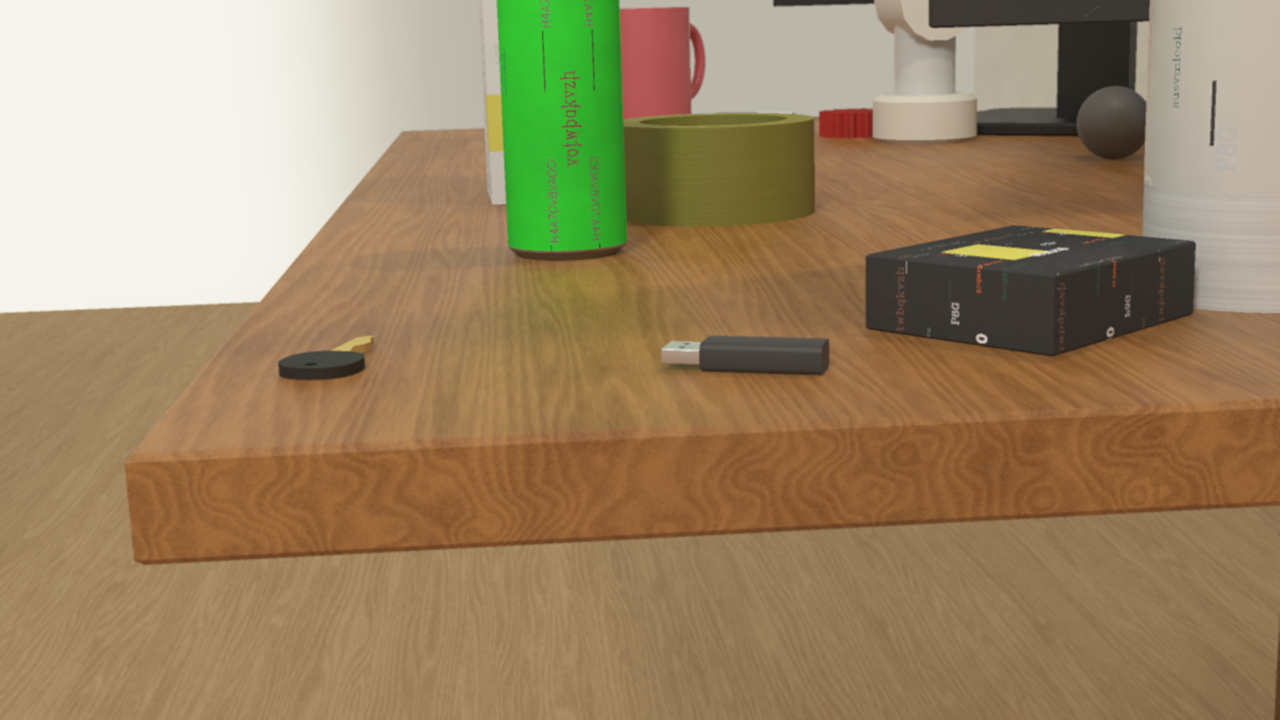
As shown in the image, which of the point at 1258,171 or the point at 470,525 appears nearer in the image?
the point at 470,525

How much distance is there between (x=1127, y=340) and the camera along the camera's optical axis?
52.8cm

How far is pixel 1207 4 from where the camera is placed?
55.5 centimetres

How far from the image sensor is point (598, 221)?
0.72 m

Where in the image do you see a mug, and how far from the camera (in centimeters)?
[659, 61], 142.4 centimeters

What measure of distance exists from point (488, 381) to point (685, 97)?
98.0 cm

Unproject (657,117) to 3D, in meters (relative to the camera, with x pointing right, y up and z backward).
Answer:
(0.009, 0.129, -0.893)

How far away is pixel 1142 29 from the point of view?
5.62 metres

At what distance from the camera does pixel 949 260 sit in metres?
0.53

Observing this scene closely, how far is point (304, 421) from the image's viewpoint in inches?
17.93

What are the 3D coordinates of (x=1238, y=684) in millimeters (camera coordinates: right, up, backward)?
(805, -436, -2254)

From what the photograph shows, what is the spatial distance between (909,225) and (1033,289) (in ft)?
0.98

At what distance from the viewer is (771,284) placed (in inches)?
25.59

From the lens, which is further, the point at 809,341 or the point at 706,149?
the point at 706,149

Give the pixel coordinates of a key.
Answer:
[327,362]

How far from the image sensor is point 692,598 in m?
2.64

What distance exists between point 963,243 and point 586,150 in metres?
0.20

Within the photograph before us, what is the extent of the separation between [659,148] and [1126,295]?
0.33m

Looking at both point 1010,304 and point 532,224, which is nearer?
point 1010,304
